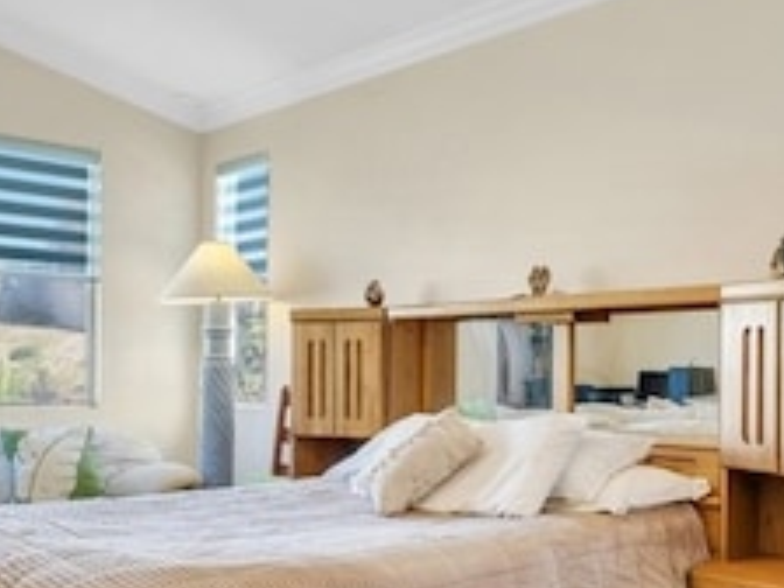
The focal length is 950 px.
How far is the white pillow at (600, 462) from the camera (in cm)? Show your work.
Endpoints: (551, 503), (650, 439)
Physical size ≈ 39.7 cm
Apparent size = √((650 − 551)² + (503 − 439)²) = 118 px
Distance from the camera = focal length × physical size ÷ apparent size = 950 × 39.7 ÷ 118 = 319.6 cm
